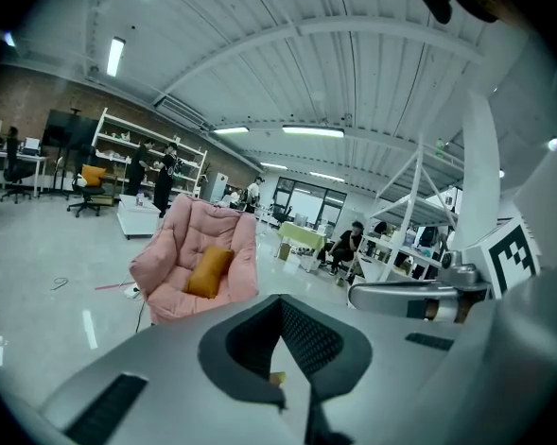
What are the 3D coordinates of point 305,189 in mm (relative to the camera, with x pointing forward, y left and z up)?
(5288, -1038, 1261)

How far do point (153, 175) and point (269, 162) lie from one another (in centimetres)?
379.6

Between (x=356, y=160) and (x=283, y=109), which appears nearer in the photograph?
(x=283, y=109)

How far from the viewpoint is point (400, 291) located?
0.091 metres

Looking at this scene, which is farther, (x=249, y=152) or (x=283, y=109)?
(x=249, y=152)

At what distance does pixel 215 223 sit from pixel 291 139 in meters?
3.562

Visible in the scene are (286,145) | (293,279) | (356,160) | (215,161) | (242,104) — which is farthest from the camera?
(215,161)

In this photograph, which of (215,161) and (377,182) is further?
(215,161)

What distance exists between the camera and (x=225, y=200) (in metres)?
4.869

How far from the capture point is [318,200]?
514.9 centimetres

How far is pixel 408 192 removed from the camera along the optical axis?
1644mm

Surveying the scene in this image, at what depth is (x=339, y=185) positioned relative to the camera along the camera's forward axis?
5.000 metres

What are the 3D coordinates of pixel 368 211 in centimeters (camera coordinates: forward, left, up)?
(478.0, -332.8, 43.7)

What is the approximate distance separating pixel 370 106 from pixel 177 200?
8.938ft

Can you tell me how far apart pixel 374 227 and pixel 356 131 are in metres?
3.755

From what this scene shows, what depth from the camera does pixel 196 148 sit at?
13.093ft

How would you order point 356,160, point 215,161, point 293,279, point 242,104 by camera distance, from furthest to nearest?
point 215,161
point 356,160
point 242,104
point 293,279

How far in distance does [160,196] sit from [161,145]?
1817mm

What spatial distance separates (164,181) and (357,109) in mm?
3725

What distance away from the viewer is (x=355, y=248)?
2.835 meters

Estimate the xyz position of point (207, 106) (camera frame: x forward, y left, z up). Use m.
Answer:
(2.760, 1.745, 2.899)

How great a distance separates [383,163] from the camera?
2.987 metres

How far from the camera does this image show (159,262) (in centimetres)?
56.3
